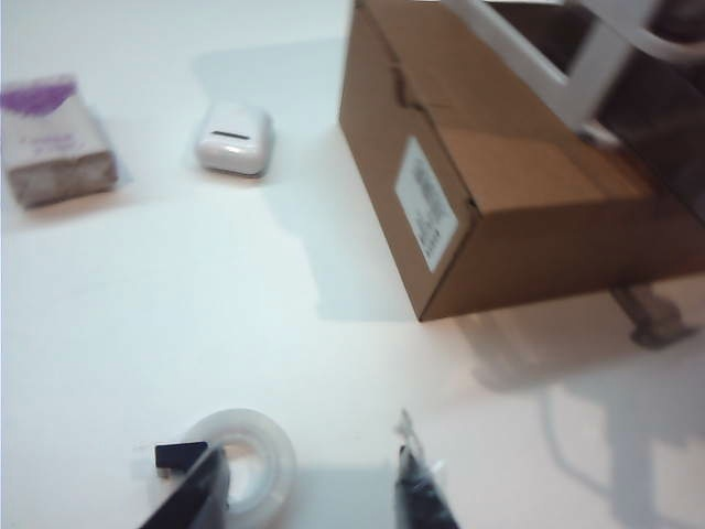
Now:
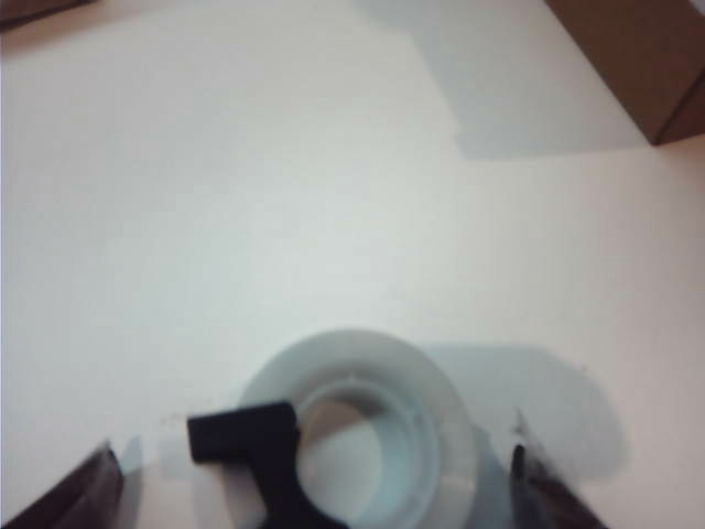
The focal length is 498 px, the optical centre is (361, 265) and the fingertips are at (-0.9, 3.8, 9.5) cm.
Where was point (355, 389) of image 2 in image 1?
[240, 439]
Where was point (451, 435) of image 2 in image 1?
[282, 465]
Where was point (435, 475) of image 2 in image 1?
[270, 483]
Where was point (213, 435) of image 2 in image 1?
[168, 454]
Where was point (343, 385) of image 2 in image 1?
[233, 436]
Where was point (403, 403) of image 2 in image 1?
[262, 448]
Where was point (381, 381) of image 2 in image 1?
[253, 436]
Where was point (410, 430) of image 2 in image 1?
[263, 462]
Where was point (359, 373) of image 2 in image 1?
[242, 431]
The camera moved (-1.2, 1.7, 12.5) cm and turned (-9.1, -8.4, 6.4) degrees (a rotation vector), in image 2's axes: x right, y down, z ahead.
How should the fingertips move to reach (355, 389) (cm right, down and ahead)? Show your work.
In image 1: (240, 439)
Lens distortion: small
Without the rotation = (240, 439) rotated by (9.1, 8.4, -6.4) degrees = (333, 359)
Disparity in y = 359 − 389 = -30 px
Pixels from centre = 359 − 265 = 94 px
Depth = (focal length × move down − pixels from centre × move ahead) ÷ disparity = (498 × 1.7 − 94 × 12.5) ÷ (-30) = (846.6 − 1175) ÷ (-30) = -328.4 ÷ (-30) = 10.9 cm
Right of the camera = (x − centre x) × depth ÷ focal length = (355 − 361) × 10.9 ÷ 498 = -0.1 cm
Down from the camera = (y − centre y) × depth ÷ focal length = (389 − 265) × 10.9 ÷ 498 = 2.7 cm
From the fingertips = (right, down, depth) − fingertips = (-0.1, 2.7, 10.9) − (-0.9, 3.8, 9.5) = (0.8, -1.1, 1.4) cm
Between the fingers? no
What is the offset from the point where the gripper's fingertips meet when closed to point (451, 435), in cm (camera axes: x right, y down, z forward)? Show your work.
In image 1: (282, 465)
Lens distortion: small
Without the rotation = (282, 465) rotated by (9.1, 8.4, -6.4) degrees = (375, 380)
Disparity in x = 375 − 451 = -76 px
Pixels from centre = 375 − 361 = 14 px
Depth = (focal length × move right − pixels from centre × move ahead) ÷ disparity = (498 × (-1.2) − 14 × 12.5) ÷ (-76) = (-597.6 − 175) ÷ (-76) = -772.6 ÷ (-76) = 10.2 cm
Right of the camera = (x − centre x) × depth ÷ focal length = (451 − 361) × 10.2 ÷ 498 = 1.8 cm
Down from the camera = (y − centre y) × depth ÷ focal length = (435 − 265) × 10.2 ÷ 498 = 3.5 cm
From the fingertips = (right, down, depth) − fingertips = (1.8, 3.5, 10.2) − (-0.9, 3.8, 9.5) = (2.7, -0.3, 0.7) cm
Between the fingers? maybe
